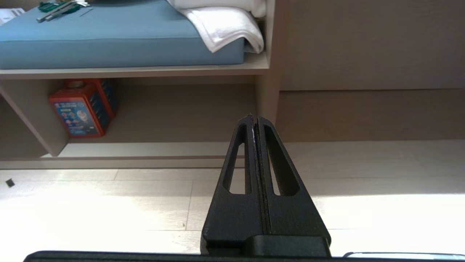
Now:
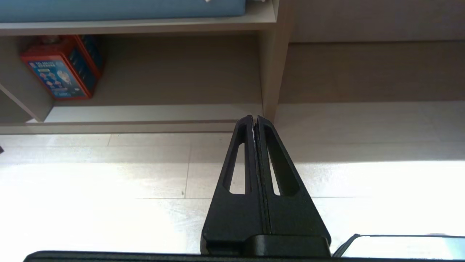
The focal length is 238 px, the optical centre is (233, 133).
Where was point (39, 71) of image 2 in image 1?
[61, 111]
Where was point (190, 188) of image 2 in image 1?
[191, 220]
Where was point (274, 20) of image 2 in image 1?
[268, 67]
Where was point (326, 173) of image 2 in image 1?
[322, 206]
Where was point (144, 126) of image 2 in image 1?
[150, 161]
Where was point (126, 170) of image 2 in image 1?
[130, 203]
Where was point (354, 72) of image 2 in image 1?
[343, 115]
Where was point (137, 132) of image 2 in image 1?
[143, 168]
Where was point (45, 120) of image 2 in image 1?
[59, 155]
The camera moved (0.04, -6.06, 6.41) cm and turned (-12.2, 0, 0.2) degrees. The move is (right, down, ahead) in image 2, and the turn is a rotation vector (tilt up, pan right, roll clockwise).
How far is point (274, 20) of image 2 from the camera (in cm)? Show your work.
In image 1: (268, 67)
Lens distortion: small
Corrected for the turn = (268, 67) rotated by (12.2, 0, -0.2) degrees = (271, 8)
Disparity in y = 8 - 20 = -12 px
Pixels from centre = 8 - 133 = -125 px
Depth = (focal length * move down - pixels from centre * move ahead) / disparity = (238 * (-6.06) - (-125) * 6.41) / (-12) = (-1442.28 - (-801.25)) / (-12) = -641.03 / (-12) = 53.4 cm
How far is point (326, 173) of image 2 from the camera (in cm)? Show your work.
In image 1: (322, 206)
Lens distortion: small
Corrected for the turn = (322, 206) rotated by (12.2, 0, -0.2) degrees = (319, 153)
Disparity in y = 153 - 173 = -20 px
Pixels from centre = 153 - 133 = 20 px
Depth = (focal length * move down - pixels from centre * move ahead) / disparity = (238 * (-6.06) - 20 * 6.41) / (-20) = (-1442.28 - 128.2) / (-20) = -1570.48 / (-20) = 78.5 cm
